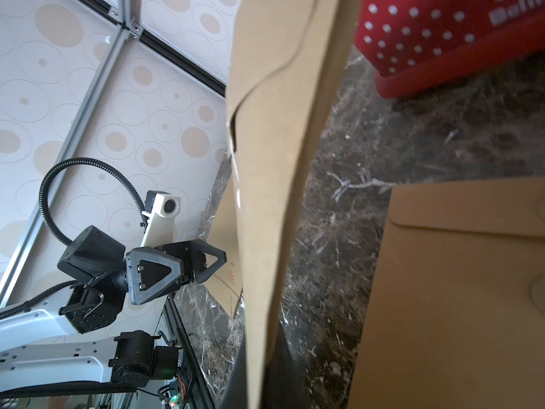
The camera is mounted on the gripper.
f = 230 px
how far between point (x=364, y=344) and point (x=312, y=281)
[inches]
3.8 inches

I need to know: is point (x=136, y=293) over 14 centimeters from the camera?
yes

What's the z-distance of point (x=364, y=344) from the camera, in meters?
0.230 meters

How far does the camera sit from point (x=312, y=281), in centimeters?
31.4 centimeters

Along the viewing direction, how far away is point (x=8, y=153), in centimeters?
58.0 centimeters

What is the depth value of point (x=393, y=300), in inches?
8.8 inches

